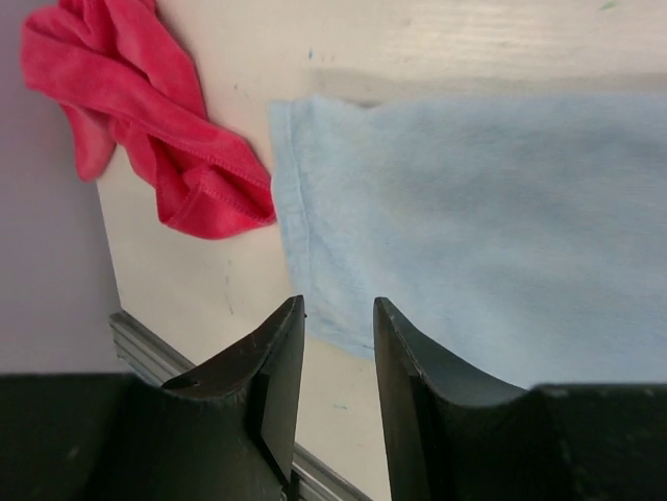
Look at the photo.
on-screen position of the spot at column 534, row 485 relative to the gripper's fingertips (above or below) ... below
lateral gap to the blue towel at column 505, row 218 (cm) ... 8.6 to the right
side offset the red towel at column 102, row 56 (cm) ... 20.2 to the left
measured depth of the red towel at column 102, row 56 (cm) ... 34.4
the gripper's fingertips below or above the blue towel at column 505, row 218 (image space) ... below
